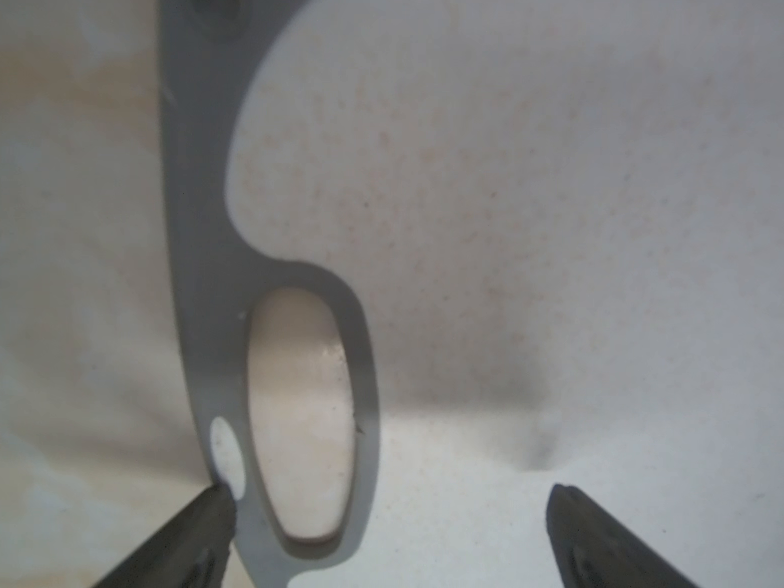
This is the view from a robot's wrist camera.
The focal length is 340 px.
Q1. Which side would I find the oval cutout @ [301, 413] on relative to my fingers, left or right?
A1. left

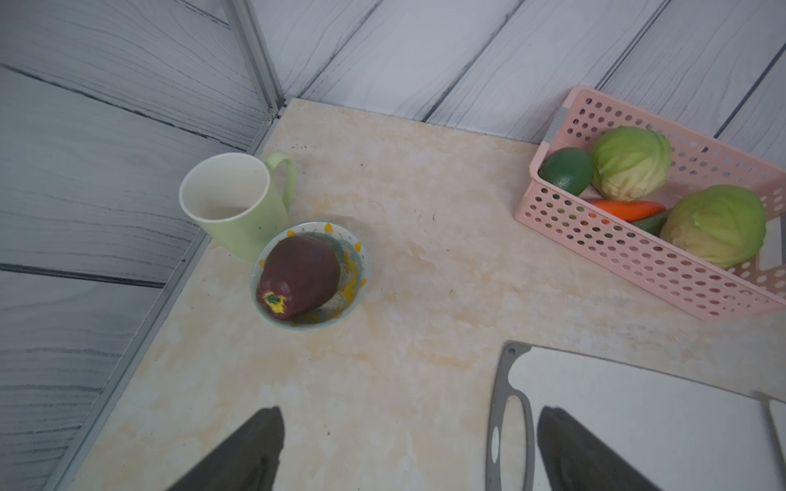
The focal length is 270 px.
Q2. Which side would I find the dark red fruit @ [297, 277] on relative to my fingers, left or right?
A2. left

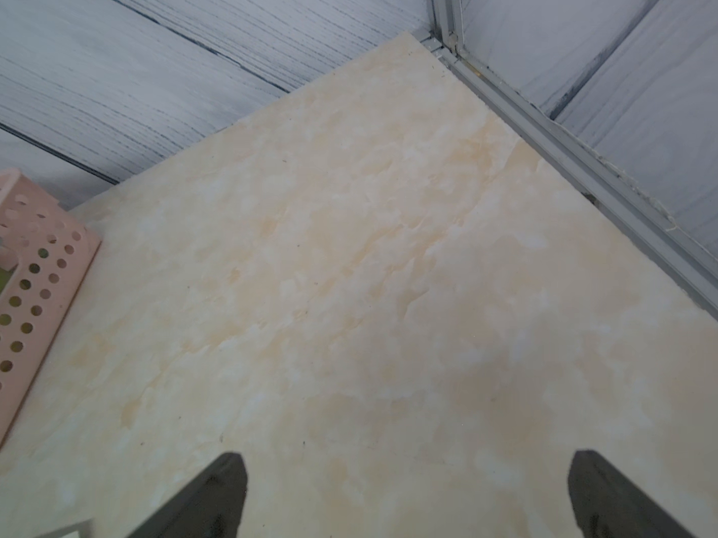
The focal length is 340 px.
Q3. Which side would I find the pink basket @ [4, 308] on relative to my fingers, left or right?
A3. left

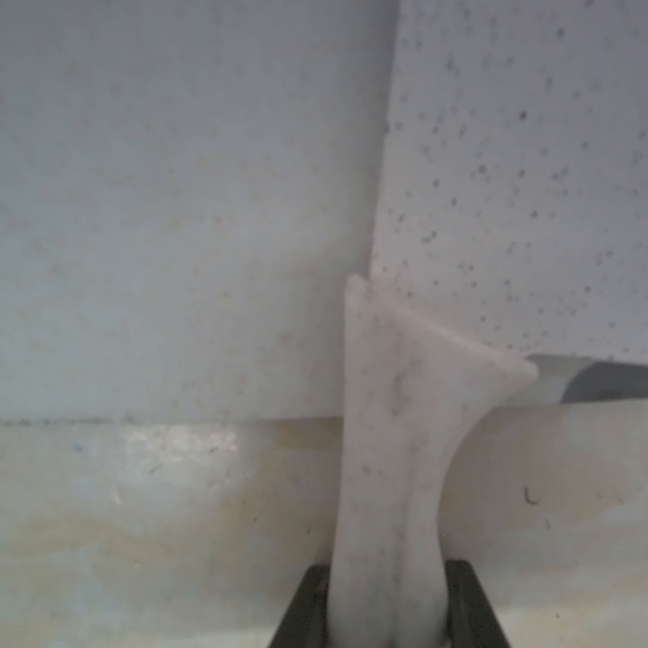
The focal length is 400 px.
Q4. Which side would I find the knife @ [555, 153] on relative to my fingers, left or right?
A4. right

